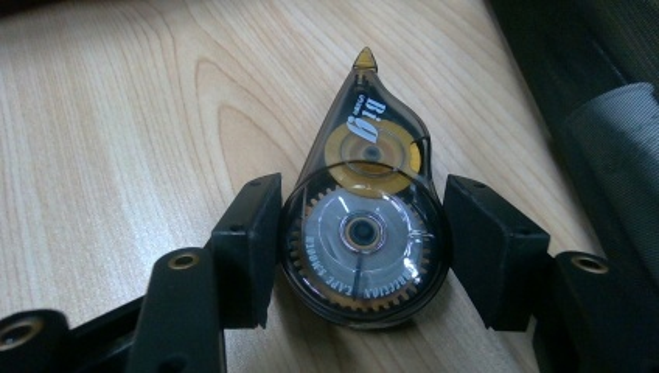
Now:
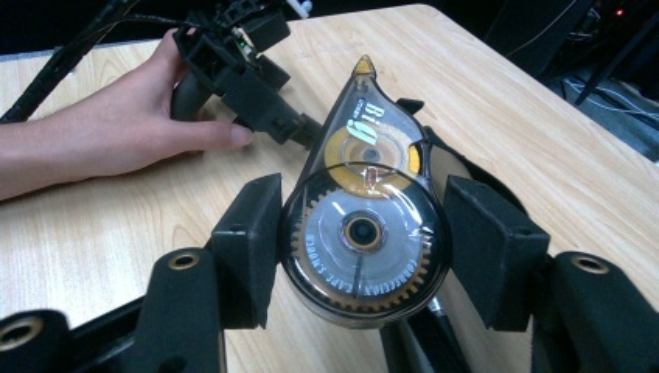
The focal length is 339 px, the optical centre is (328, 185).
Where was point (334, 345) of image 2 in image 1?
hidden
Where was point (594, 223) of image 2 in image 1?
out of view
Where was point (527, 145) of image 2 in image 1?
out of view
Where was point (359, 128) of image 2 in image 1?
moved
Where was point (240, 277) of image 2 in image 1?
on the gripper
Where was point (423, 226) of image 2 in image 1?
moved
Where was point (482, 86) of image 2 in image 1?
out of view
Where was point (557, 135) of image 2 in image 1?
out of view
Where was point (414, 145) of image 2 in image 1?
moved
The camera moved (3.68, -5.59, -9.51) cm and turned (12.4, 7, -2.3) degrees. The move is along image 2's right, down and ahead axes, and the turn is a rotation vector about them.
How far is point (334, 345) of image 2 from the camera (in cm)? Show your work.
Same point in image 1: hidden, so can't triangulate
Depth by eye ≈ 20.9 cm
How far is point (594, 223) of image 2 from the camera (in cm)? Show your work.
Same point in image 1: out of view, so can't triangulate
Depth by eye ≈ 30.6 cm
